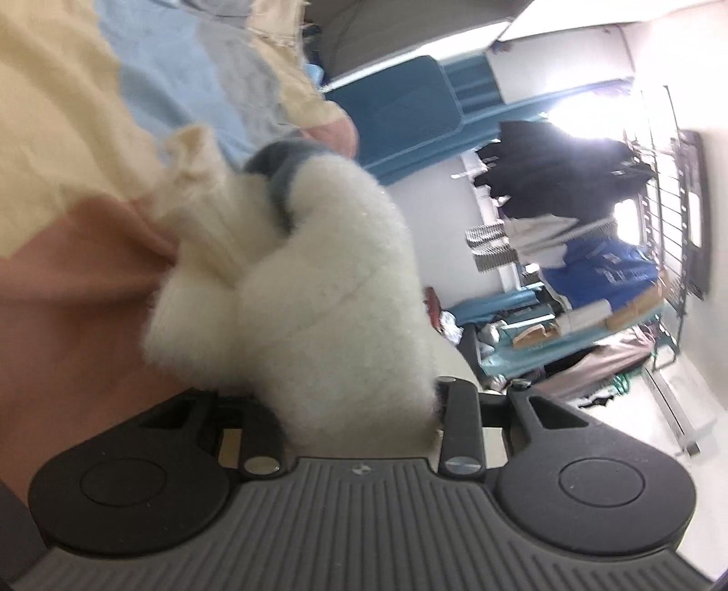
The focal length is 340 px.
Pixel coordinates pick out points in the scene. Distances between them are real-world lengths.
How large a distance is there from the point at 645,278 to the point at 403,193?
5.378 feet

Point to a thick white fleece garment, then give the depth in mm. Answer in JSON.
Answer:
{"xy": [327, 291], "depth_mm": 83}

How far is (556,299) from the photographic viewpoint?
145.2 cm

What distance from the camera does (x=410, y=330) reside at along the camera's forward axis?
86 millimetres

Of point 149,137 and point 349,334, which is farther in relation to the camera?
point 149,137

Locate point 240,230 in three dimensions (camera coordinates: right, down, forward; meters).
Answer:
(-0.035, -0.016, 0.092)

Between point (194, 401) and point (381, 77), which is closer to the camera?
point (194, 401)

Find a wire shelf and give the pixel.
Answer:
(673,191)

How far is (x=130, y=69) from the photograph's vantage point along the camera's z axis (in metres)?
0.167

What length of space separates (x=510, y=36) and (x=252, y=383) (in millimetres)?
1886

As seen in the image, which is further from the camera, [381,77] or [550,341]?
[550,341]

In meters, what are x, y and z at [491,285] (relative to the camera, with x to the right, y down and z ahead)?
(0.984, -0.003, 2.525)

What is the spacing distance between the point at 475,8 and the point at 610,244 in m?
1.373

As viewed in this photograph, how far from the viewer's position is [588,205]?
1.165 meters

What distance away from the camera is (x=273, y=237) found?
9.4 cm

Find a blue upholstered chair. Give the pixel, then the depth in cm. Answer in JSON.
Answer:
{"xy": [400, 118], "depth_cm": 125.9}

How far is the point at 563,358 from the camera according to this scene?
1.785m

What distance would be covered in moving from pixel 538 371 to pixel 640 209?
4.376 ft

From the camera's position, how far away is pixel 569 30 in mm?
1437

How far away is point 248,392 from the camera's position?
0.294 ft
